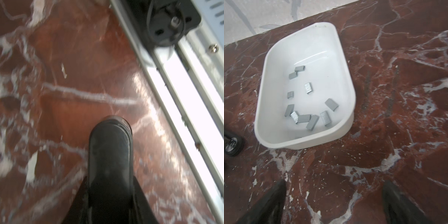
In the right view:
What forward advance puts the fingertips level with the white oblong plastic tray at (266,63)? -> 0.227 metres along the approach axis.
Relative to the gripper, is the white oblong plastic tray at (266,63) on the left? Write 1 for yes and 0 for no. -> 1
